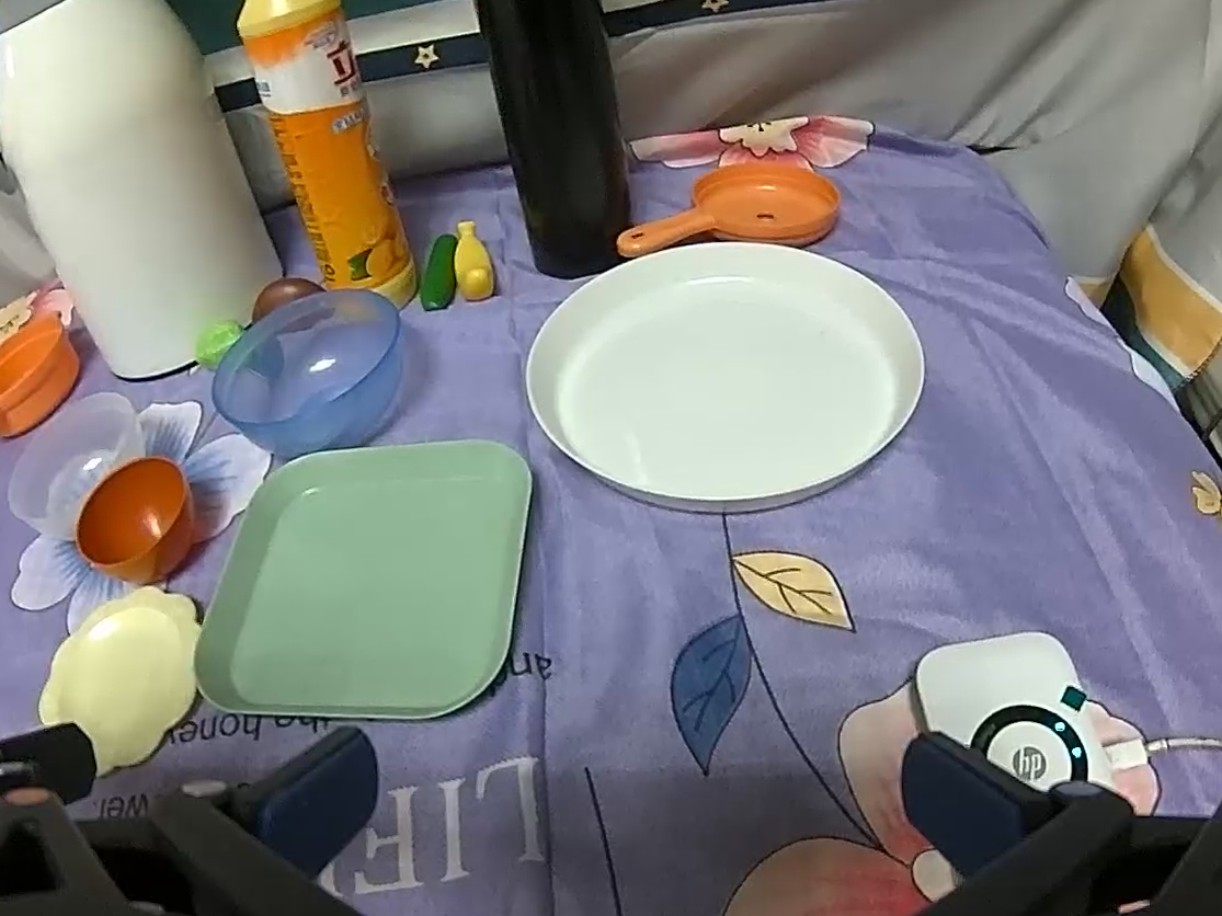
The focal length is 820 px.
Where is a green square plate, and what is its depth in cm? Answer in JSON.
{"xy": [372, 575], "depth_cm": 33.6}
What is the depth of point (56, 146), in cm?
32.6
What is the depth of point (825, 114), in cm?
50.6
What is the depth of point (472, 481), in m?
0.361
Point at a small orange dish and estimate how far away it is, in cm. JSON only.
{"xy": [134, 526], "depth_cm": 35.1}
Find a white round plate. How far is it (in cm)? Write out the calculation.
Position in the image: (712, 373)
Opposite edges: (526, 376), (922, 376)
Size in the image = 922 - 526 = 396 px
Real size ≈ 18.8 cm
Depth = focal length * real size / size in the image = 820 * 18.8 / 396 = 38.9 cm
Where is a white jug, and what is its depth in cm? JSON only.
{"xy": [115, 146], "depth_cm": 34.6}
